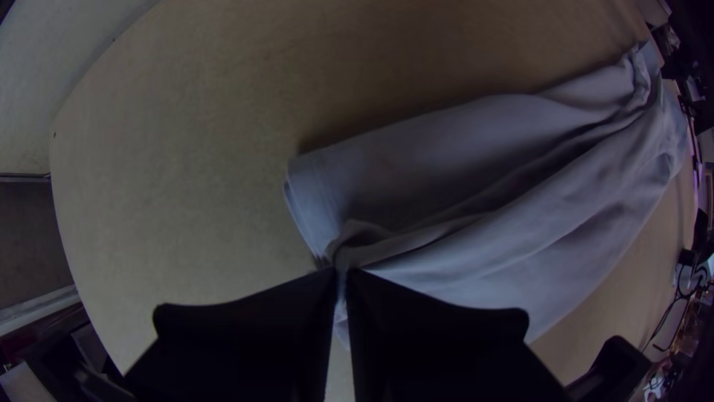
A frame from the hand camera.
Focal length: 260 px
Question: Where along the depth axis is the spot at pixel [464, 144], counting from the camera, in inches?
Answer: 5.3 in.

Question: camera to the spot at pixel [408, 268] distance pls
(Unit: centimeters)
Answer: 13.0 cm.

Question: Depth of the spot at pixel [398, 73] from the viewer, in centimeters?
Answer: 14.3 cm.

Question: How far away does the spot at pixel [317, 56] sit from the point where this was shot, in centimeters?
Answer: 14.4 cm.

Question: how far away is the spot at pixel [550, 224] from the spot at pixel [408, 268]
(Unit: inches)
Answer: 4.3 in.

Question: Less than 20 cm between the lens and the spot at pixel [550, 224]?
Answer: Yes.

